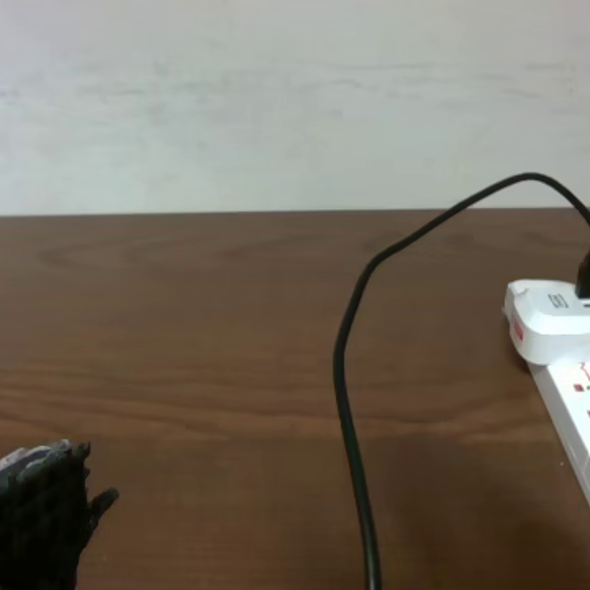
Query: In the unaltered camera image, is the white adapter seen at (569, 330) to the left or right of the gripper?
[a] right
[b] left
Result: a
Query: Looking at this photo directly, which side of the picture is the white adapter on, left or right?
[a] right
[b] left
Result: a
